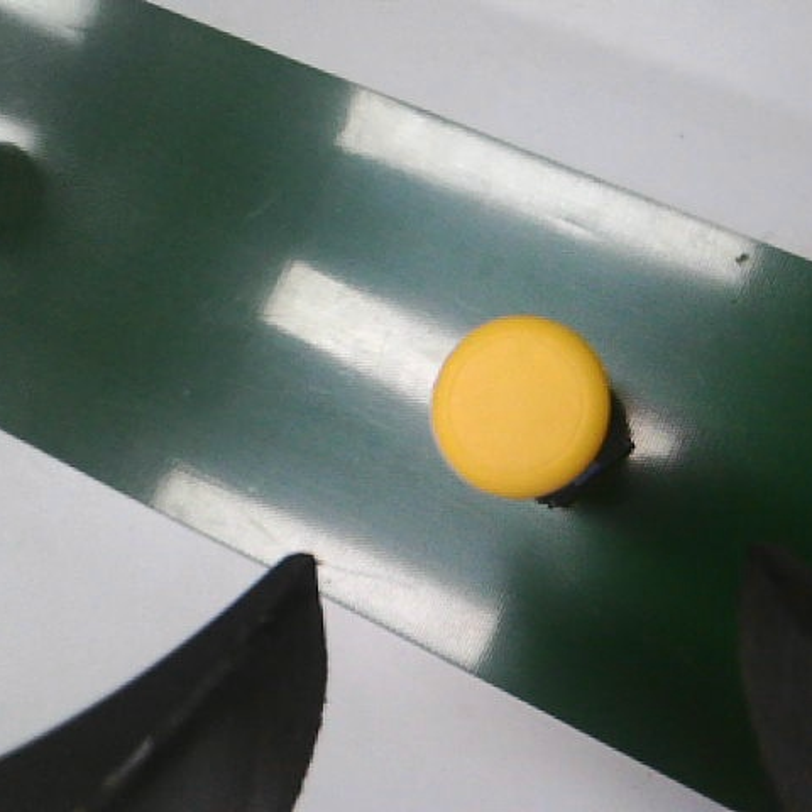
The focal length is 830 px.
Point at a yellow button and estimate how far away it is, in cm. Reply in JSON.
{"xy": [521, 393], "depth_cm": 16.4}
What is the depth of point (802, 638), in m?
0.09
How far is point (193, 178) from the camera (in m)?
0.27
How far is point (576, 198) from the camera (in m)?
0.25
